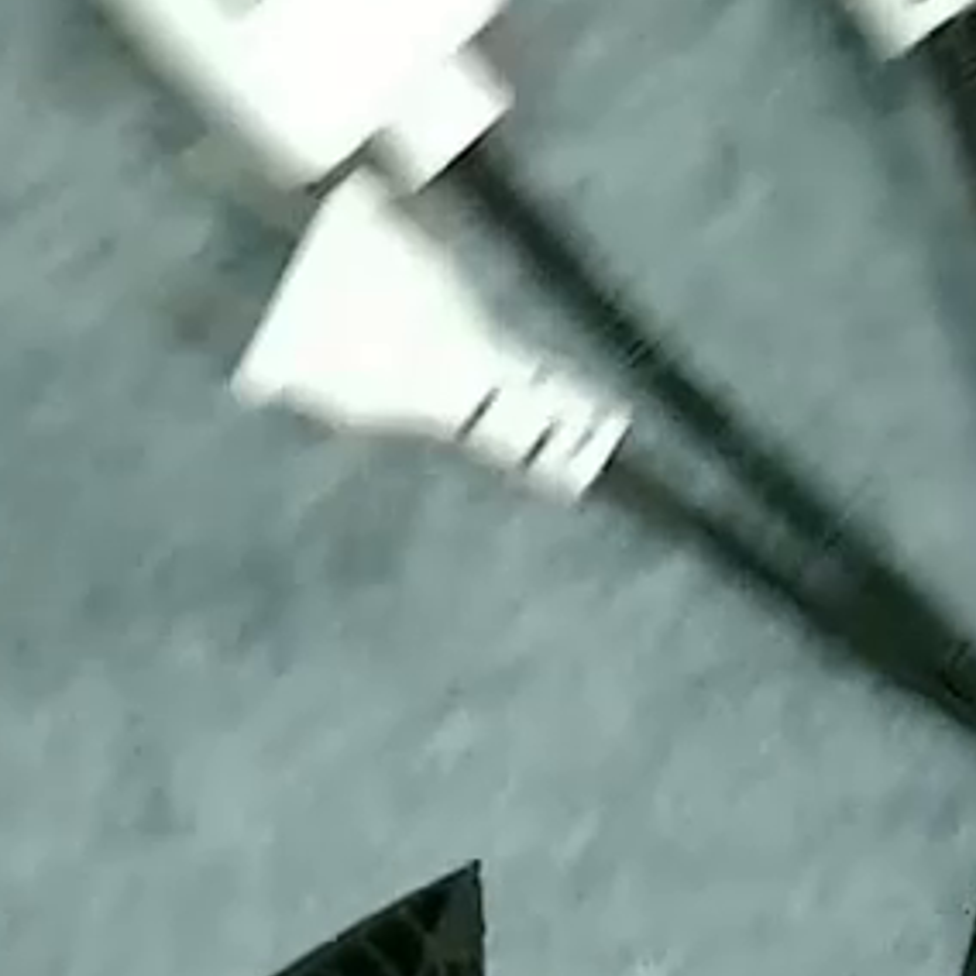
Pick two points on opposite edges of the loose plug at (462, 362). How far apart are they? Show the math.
Real span: about 4.0 cm
Opposite edges: (283, 273), (621, 442)
Apparent span = sqrt((621 - 283)^2 + (442 - 273)^2) = 378 px
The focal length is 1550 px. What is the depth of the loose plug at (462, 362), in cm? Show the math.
Distance = focal length * real span / apparent span = 1550 * 4.0 / 378 = 16.4 cm
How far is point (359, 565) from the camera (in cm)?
17.6
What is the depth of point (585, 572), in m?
0.17
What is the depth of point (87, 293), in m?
0.17
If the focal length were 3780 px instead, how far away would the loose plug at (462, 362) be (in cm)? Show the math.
Distance = focal length * real span / apparent span = 3780 * 4.0 / 378 = 40.0 cm
